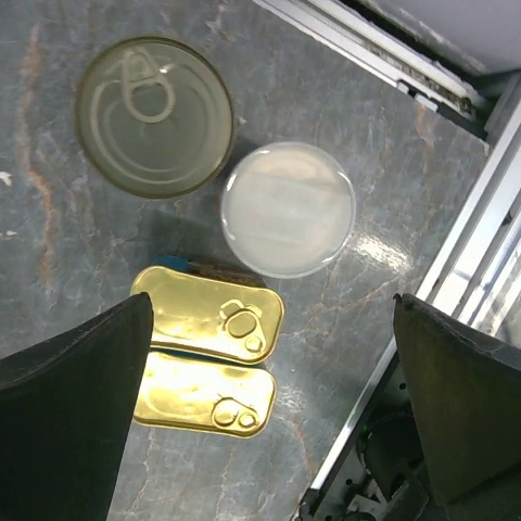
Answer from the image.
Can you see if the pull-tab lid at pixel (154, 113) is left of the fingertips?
yes
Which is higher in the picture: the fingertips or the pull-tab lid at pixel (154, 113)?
the pull-tab lid at pixel (154, 113)
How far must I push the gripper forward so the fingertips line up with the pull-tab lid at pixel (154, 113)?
99 mm
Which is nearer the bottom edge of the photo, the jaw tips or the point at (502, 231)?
the jaw tips
